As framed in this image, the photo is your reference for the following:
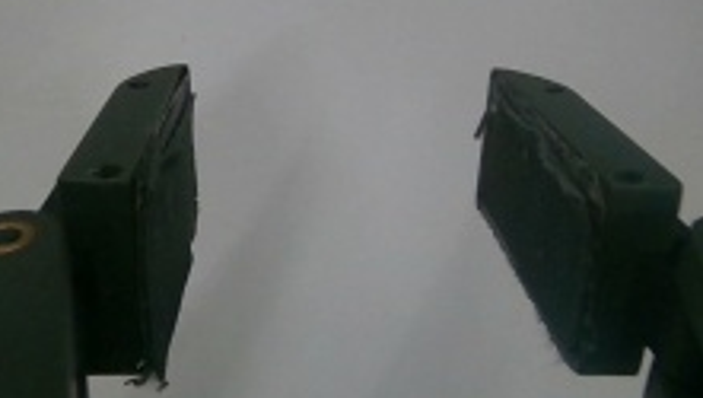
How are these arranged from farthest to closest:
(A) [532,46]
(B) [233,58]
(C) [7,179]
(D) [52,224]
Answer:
(A) [532,46] → (B) [233,58] → (C) [7,179] → (D) [52,224]

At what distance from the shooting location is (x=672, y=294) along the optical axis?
3.19 inches

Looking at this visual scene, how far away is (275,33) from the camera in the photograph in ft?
0.574

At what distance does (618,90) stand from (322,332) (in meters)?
0.110

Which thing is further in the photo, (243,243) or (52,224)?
(243,243)

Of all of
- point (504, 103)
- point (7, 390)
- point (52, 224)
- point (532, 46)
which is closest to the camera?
point (7, 390)

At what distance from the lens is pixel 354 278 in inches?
6.52

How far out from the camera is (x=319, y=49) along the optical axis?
177mm

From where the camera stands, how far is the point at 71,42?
16.0 centimetres

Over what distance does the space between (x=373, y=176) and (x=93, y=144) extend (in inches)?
3.78

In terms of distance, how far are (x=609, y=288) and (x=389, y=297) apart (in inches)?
3.43

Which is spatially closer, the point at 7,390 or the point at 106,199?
the point at 7,390

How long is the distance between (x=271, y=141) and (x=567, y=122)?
0.088 meters

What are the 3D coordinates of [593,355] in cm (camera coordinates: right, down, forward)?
(2.9, 1.8, 8.7)

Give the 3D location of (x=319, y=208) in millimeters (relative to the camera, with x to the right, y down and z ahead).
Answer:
(-8, 2, 167)

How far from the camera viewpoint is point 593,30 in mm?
203

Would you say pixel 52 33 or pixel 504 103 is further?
pixel 52 33

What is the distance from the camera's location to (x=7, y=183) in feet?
0.487

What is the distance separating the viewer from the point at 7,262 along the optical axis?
0.233 feet

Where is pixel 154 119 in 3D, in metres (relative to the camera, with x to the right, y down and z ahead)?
(-0.027, -0.011, 0.091)

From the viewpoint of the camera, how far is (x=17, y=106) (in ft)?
0.502

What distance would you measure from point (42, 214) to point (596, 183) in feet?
0.212

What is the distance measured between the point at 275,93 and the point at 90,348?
0.326ft
